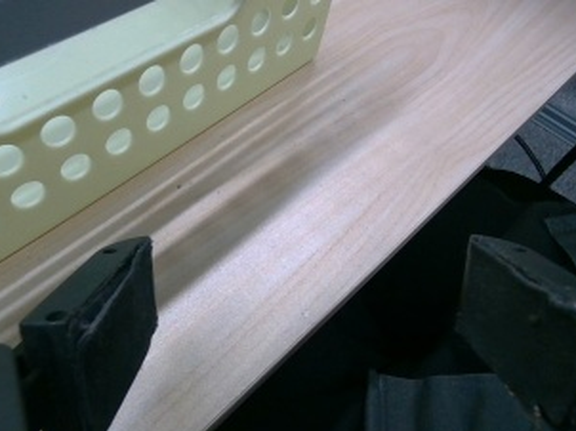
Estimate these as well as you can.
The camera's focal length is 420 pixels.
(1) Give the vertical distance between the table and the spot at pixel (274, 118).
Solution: Its height is 0.0 centimeters.
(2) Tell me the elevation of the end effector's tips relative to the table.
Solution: I'd estimate 2.3 centimeters.
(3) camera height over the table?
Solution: It's 12.4 centimeters up.
